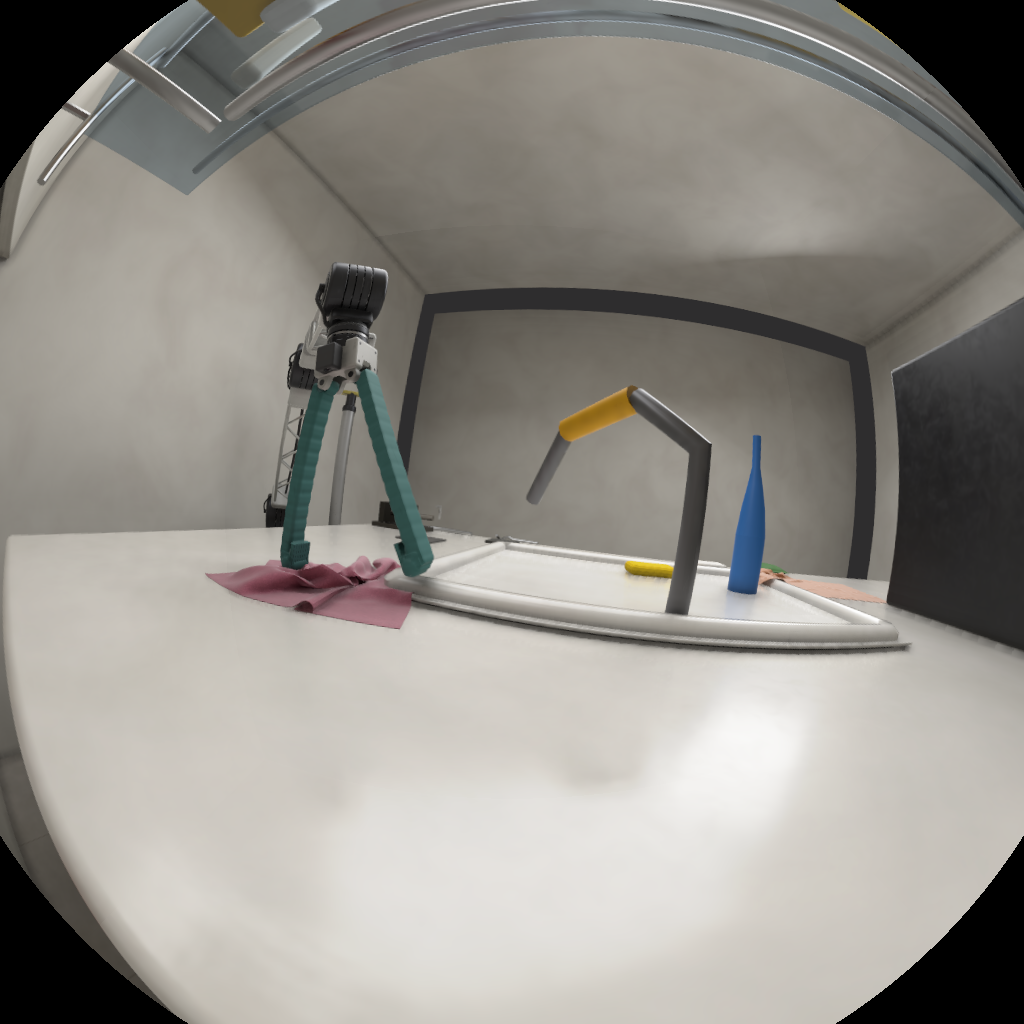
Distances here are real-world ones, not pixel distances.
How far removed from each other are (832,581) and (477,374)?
2.848 m

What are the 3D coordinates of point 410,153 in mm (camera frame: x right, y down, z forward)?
(-506, -1786, 1139)

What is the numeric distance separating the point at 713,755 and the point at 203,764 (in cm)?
27.7

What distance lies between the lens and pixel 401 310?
2.390 meters

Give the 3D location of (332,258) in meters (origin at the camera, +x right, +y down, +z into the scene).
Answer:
(-1.033, -1.459, 1.568)

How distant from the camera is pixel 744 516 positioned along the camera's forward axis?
65.9 cm

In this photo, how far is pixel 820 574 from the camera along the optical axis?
2272 mm

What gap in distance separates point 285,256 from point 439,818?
2.113 metres

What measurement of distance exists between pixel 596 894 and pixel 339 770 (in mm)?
127

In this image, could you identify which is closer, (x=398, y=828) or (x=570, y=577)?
(x=398, y=828)

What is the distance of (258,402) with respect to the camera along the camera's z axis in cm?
137.4

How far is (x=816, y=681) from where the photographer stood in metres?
0.243

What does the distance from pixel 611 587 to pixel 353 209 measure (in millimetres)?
2464

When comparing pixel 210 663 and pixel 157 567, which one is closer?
pixel 210 663

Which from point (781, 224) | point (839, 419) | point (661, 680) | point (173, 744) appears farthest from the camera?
point (839, 419)

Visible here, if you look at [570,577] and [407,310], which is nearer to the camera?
[570,577]

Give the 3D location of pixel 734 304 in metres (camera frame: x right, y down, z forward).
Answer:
(1.665, -1.553, 2.069)

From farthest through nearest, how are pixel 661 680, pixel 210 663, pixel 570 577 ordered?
pixel 570 577, pixel 661 680, pixel 210 663

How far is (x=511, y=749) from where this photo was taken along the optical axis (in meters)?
0.176

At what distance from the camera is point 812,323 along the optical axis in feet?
6.204

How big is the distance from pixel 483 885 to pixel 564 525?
2725mm

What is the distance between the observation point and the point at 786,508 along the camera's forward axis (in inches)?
93.06

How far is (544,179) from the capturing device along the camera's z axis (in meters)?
1.323
